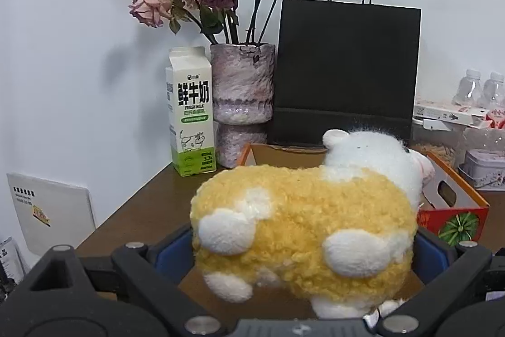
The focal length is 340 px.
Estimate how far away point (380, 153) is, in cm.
15.2
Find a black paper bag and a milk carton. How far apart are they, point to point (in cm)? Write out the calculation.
Black paper bag: at (345, 70), depth ≈ 57.9 cm
Milk carton: at (189, 70), depth ≈ 55.1 cm
Offset in the image plane ≈ 26.9 cm
Depth offset = 57.9 - 55.1 = 2.8 cm
Straight-line distance = √(offset in the image plane² + depth offset²) = √(26.9² + 2.8²) = 27.0 cm
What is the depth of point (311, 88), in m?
0.592
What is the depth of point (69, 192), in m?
0.822
